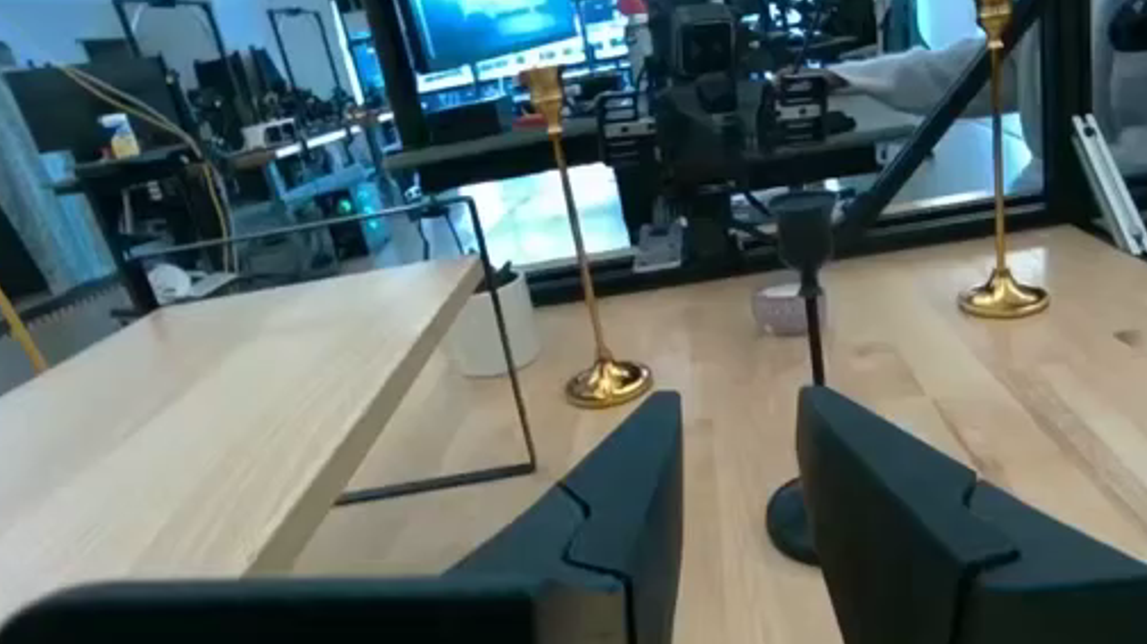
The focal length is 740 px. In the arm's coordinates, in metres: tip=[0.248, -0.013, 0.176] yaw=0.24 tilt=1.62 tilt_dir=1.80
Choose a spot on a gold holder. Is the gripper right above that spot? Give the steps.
Gold holder: pixel (608, 383)
Where the gripper would land: below the picture
Error right in the picture: about -0.083 m
Error up in the picture: about 0.407 m
Picture right, in the arm's axes = (cos(yaw), sin(yaw)) = (cos(0.24), sin(0.24)) = (0.971, 0.238)
Picture up, in the arm's axes = (-sin(yaw), cos(yaw)) = (-0.238, 0.971)
Move = error right * picture right + error up * picture up = -0.083 * (0.971, 0.238) + 0.407 * (-0.238, 0.971) = (-0.177, 0.375) m
New position = tip + move = (0.248, -0.013) + (-0.177, 0.375) = (0.071, 0.362) m
Length of the move = sqrt((-0.177)^2 + 0.375^2) = 0.415 m
Lined up (within 0.02 m)? 0.415 >= 0.02, so no
